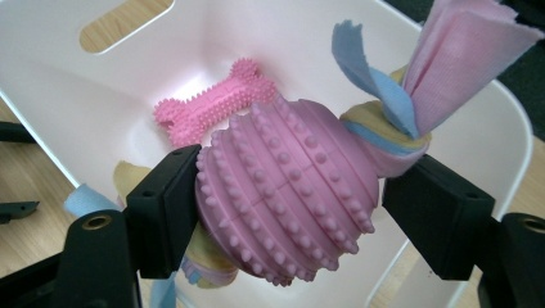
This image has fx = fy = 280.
If I drew a straight line from the pink studded ball near <289, 186> to the pink bone near <215, 107>, how long would it be?
(a) 0.134 m
(b) 0.212 m
b

How far does the pink studded ball near <289, 186> lie from the point of view of this shot?
(a) 0.115 m
(b) 0.067 m
b

Which of the point at <34, 72> and the point at <138, 75> is the camera farther from?
(a) the point at <138, 75>
(b) the point at <34, 72>
a

What is the depth value of the pink bone near <215, 107>?
(a) 0.264 m
(b) 0.139 m
a

Give me the depth of the point at <75, 76>.
(a) 0.202 m
(b) 0.141 m
(c) 0.288 m
a

I wonder if the point at <265, 247> is further away from the camera than the point at <160, 27>.
(a) Yes
(b) No
b

checking depth order, the point at <64, 185> or the point at <510, 194> nearer the camera?
(a) the point at <64, 185>
(b) the point at <510, 194>
b

What's the length of the vector from the point at <34, 72> to the point at <265, 247>?
(a) 0.096 m
(b) 0.049 m
(c) 0.187 m
c

